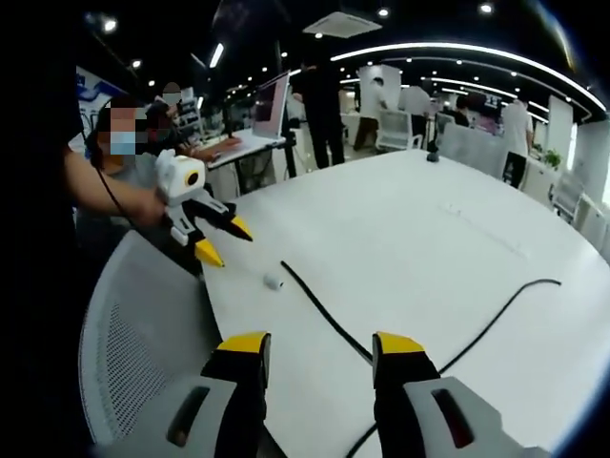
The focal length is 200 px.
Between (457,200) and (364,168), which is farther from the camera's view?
(364,168)

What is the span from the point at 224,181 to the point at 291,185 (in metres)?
1.059

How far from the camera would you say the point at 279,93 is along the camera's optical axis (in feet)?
1.792

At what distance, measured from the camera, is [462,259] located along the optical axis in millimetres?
317

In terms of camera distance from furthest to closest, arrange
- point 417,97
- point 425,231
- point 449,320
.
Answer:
1. point 417,97
2. point 425,231
3. point 449,320

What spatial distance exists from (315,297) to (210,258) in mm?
167

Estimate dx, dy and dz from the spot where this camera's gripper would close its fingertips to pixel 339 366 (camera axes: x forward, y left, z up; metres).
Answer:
(0.081, -0.028, -0.095)

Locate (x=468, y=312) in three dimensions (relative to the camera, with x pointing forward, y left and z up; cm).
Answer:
(22.7, -24.0, -11.7)

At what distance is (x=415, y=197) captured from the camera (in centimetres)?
52.5

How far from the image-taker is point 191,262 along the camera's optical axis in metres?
0.696

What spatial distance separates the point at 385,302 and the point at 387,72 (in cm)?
612.7

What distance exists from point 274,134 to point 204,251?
512 mm

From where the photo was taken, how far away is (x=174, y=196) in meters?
0.248

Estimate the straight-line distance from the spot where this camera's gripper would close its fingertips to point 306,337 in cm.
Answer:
13.9

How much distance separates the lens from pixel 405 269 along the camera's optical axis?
32.1 cm

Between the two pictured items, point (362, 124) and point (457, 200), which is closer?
point (457, 200)

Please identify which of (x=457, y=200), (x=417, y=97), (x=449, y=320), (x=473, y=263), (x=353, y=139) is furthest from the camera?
(x=353, y=139)

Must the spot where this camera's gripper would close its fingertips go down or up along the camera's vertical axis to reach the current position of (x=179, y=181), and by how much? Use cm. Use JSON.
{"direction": "up", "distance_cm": 14.3}

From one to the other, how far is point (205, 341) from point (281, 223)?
310 millimetres

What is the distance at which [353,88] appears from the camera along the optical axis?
4.433 m

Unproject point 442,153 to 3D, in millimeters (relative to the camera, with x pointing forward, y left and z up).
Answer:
(965, -787, 508)

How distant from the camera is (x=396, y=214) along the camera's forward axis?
18.15 inches

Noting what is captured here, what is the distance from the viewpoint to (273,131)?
617mm

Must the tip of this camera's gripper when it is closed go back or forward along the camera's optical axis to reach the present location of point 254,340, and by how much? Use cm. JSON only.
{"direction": "back", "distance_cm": 3.6}

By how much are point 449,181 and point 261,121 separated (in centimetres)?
77.1

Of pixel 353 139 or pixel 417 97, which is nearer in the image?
pixel 417 97

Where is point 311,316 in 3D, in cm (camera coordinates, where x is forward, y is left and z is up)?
(27.2, 0.3, -11.3)
